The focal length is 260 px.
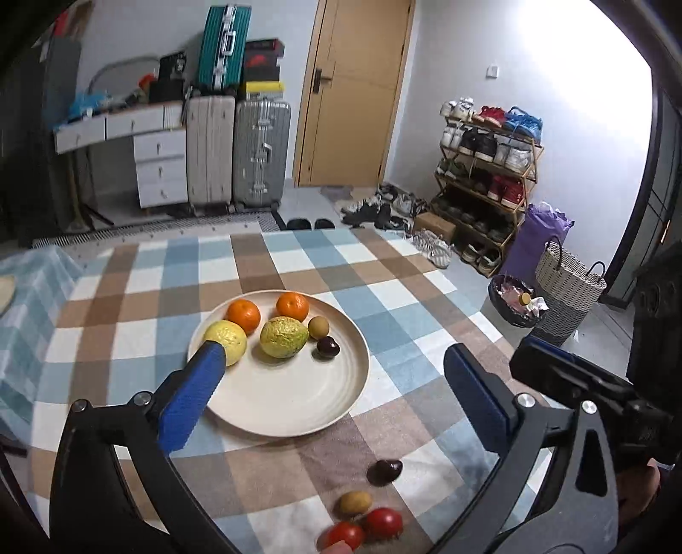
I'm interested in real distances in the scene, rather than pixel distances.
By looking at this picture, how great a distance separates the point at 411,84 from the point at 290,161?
4.683 ft

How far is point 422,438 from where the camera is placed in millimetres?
220

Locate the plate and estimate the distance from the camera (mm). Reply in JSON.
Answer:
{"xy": [299, 409], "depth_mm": 233}

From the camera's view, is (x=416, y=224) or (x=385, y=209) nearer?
(x=416, y=224)

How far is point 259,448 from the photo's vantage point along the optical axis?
0.631 feet

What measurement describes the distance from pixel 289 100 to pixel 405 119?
1.148m

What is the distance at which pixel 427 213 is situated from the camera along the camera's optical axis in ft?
5.522

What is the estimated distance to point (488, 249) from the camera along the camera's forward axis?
146.8cm

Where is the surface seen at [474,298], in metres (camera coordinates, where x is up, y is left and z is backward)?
(-0.165, -0.733, -1.230)

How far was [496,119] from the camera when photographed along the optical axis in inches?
45.69

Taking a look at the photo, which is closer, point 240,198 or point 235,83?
point 235,83

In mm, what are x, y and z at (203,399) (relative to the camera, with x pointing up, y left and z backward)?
(-54, 53, -87)

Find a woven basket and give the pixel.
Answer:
(569, 290)

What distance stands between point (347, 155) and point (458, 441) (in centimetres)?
244.3

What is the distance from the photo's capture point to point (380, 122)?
223.7 centimetres

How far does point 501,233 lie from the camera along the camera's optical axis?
53.13 inches

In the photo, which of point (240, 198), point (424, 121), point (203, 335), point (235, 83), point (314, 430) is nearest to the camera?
point (314, 430)

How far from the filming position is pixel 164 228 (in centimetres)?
134.8

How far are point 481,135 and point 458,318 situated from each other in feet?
4.574
